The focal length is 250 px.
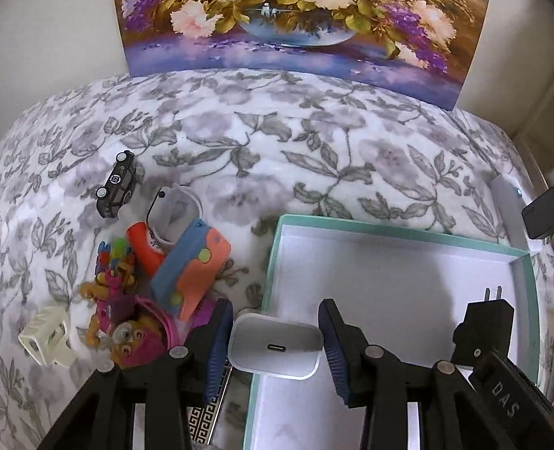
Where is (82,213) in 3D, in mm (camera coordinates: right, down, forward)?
(-217, -17, 216)

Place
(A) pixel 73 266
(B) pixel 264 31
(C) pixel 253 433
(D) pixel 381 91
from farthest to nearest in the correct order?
1. (D) pixel 381 91
2. (B) pixel 264 31
3. (A) pixel 73 266
4. (C) pixel 253 433

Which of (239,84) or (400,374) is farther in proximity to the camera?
(239,84)

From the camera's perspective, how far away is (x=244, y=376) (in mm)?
155

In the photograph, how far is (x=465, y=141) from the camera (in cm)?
28.9

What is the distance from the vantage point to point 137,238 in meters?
0.17

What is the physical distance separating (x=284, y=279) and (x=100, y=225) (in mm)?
194

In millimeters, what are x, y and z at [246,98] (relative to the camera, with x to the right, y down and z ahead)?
(-39, -168, 298)

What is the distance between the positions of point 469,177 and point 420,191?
0.10 metres

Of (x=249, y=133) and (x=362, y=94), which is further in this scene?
(x=362, y=94)

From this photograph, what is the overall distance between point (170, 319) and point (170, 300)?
0.02m

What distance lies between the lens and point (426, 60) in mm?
269

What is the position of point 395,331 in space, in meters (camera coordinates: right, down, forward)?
(0.094, 0.083, 0.168)

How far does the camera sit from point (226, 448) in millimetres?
125

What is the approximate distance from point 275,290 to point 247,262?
0.106 ft

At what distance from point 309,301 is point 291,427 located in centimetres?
9.9

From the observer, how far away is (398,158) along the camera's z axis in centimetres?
25.6

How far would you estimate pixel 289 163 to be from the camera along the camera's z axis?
0.795 feet

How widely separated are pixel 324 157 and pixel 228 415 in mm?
251

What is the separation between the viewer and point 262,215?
0.22 meters

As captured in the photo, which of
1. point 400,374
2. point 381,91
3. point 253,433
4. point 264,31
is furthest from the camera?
point 381,91

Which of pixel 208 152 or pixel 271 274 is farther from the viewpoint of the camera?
pixel 208 152

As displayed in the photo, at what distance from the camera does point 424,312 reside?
174mm
